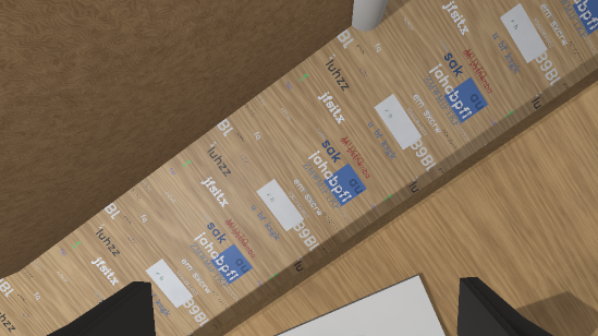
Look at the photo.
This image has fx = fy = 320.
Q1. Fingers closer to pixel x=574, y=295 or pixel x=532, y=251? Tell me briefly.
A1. Pixel x=532, y=251 is nearer.

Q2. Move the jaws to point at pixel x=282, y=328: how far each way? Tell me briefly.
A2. 2.7 cm left and 7.2 cm down to line up with pixel x=282, y=328.

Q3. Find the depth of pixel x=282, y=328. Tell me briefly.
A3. Looks like 22.2 cm.

